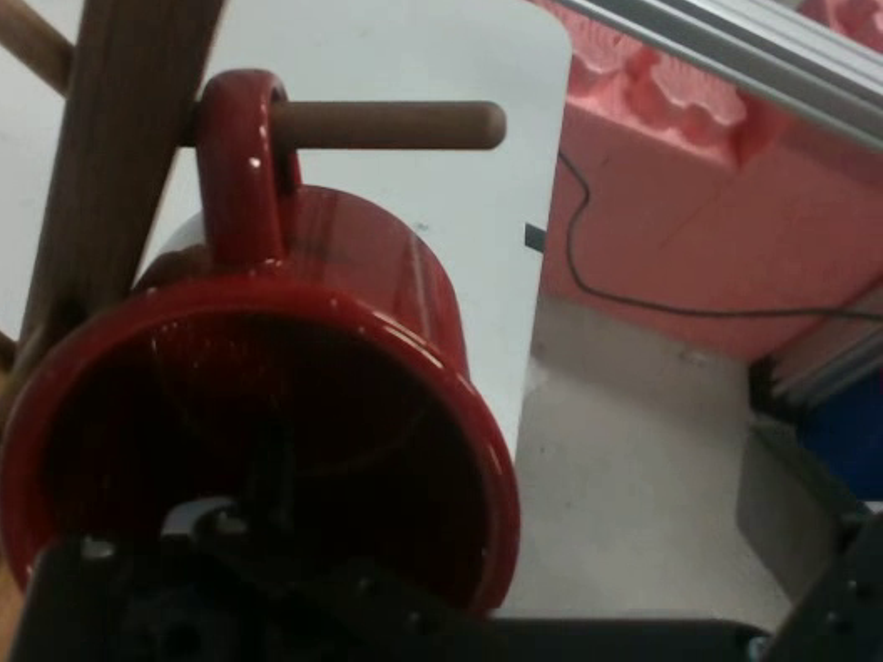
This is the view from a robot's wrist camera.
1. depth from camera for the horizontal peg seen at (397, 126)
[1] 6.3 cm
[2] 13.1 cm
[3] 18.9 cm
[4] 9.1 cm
[3]
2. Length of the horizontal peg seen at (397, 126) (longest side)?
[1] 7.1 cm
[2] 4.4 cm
[2]
